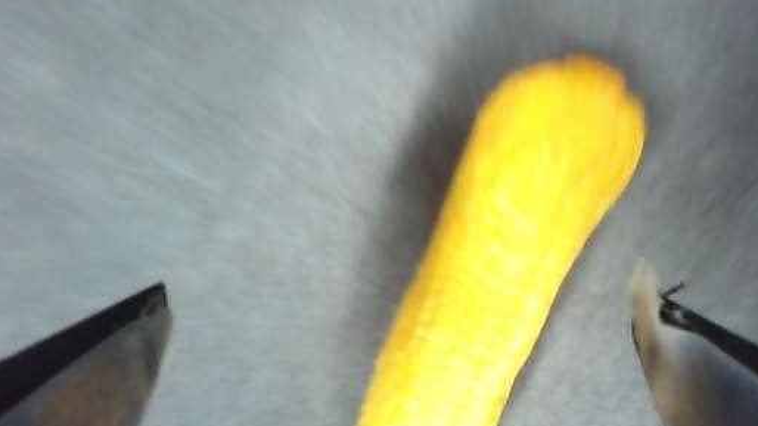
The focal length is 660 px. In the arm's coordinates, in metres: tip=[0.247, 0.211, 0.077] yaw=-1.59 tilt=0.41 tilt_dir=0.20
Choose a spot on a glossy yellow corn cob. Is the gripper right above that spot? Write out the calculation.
Glossy yellow corn cob: pixel (508, 282)
Spot straight below the gripper: (417, 286)
Offset right in the picture ≈ 0.021 m
Offset up in the picture ≈ 0.001 m
Picture right, in the arm's axes = (cos(yaw), sin(yaw)) = (cos(-1.59), sin(-1.59)) = (-0.019, -1.000)
Picture up, in the arm's axes = (-sin(yaw), cos(yaw)) = (1.000, -0.019)
Move = offset right · picture right + offset up · picture up = 0.021 · (-0.019, -1.000) + 0.001 · (1.000, -0.019) = (0.001, -0.021) m
New position = tip + move = (0.247, 0.211) + (0.001, -0.021) = (0.248, 0.190) m
Distance to move = √(0.001² + (-0.021)²) = 0.021 m
Lined up (within 0.02 m)? 0.021 ≥ 0.02, so no
